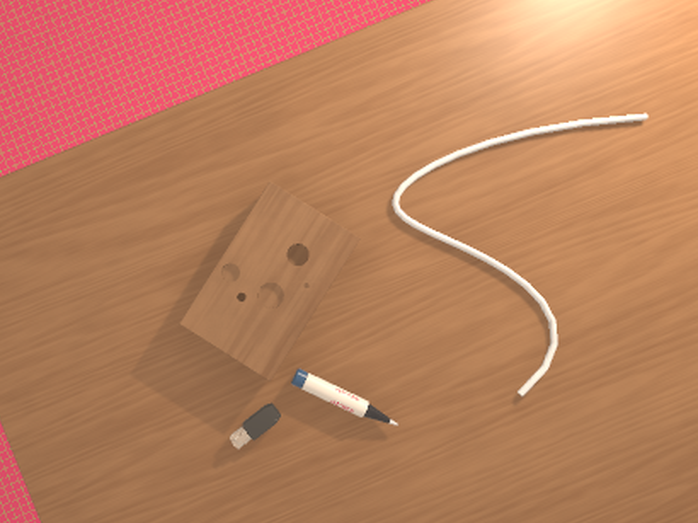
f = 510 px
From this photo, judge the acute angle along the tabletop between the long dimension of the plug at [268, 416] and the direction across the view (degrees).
38 deg
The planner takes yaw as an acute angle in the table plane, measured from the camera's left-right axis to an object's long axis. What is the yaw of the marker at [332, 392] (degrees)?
25 deg
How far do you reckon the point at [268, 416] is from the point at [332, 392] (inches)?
2.2 in
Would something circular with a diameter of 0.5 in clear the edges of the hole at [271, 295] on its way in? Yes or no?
yes
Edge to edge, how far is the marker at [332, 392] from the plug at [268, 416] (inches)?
0.9 in
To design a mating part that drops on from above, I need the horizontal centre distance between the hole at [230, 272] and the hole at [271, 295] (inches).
1.4 in
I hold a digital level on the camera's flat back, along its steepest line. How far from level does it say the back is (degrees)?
6 deg
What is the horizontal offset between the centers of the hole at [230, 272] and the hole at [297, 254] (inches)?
2.2 in
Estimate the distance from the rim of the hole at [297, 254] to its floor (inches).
0.3 in
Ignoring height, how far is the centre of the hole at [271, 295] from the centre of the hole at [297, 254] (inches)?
1.5 in
